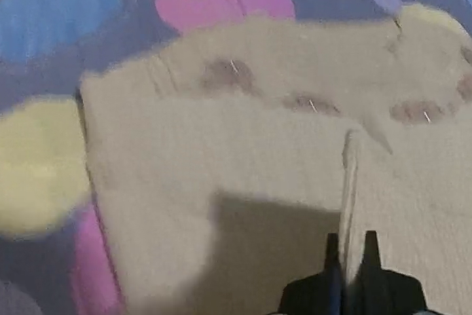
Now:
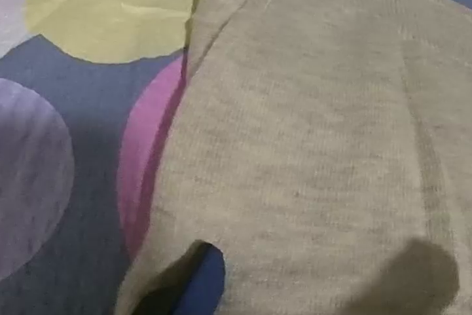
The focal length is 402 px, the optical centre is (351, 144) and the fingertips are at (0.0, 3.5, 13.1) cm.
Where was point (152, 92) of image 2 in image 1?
[83, 243]
